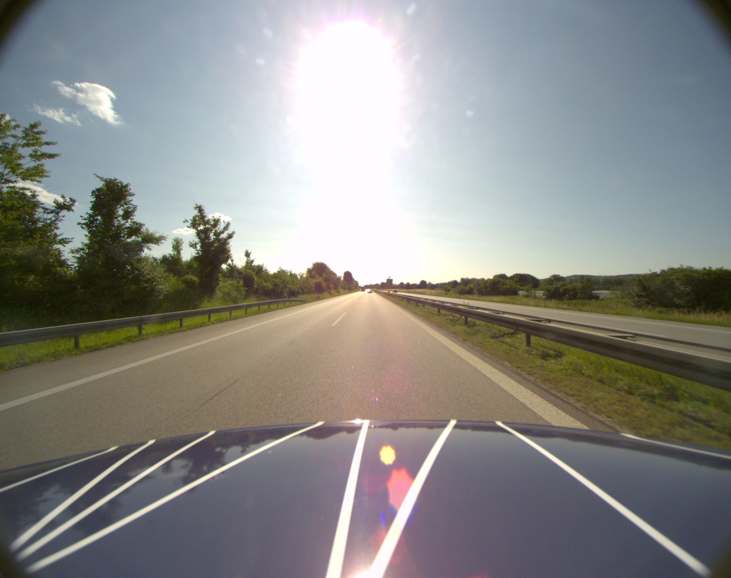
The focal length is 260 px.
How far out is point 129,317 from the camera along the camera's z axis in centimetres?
1293

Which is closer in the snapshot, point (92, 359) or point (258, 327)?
point (92, 359)

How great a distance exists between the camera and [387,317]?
48.0ft

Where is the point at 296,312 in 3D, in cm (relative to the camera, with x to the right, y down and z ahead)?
(-539, 156, 1976)

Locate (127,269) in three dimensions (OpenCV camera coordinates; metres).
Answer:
(-11.75, -1.10, 12.58)

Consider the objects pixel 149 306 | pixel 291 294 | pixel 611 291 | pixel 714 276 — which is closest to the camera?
pixel 149 306

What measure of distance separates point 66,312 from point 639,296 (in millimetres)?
40706

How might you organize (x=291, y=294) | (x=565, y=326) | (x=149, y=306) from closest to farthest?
(x=565, y=326)
(x=149, y=306)
(x=291, y=294)

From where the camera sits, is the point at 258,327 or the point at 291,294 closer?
the point at 258,327

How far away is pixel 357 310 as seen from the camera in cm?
1978

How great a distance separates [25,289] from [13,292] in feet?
1.02

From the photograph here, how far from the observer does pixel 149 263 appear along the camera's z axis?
527 inches

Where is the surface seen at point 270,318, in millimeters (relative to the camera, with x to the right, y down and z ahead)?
(-5954, 1632, 15760)

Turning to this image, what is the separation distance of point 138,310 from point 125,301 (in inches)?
59.8

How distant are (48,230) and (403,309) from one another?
20.4 meters

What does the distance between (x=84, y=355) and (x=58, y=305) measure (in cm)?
574

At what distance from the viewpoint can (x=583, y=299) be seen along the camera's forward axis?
30.5 m

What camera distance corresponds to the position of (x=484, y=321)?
7.51 m

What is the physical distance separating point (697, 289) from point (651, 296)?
3812 mm

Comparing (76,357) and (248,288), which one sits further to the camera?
(248,288)

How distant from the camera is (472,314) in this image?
8.43 metres

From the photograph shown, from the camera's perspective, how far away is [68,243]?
13.7 metres

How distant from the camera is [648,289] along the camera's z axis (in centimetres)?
2372
